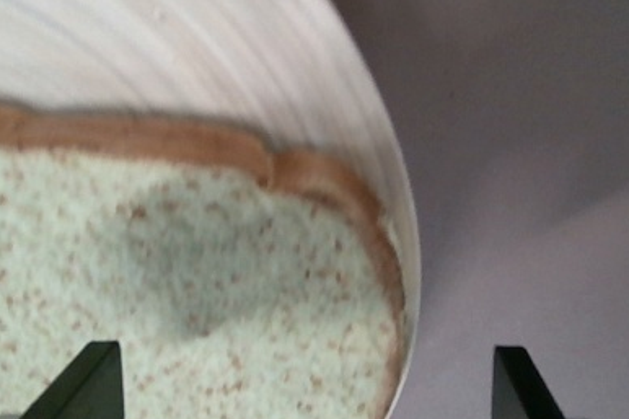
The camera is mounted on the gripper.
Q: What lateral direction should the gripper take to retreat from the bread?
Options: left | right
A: right
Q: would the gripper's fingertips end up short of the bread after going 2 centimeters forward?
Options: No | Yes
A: No
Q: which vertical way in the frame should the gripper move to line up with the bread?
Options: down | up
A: up
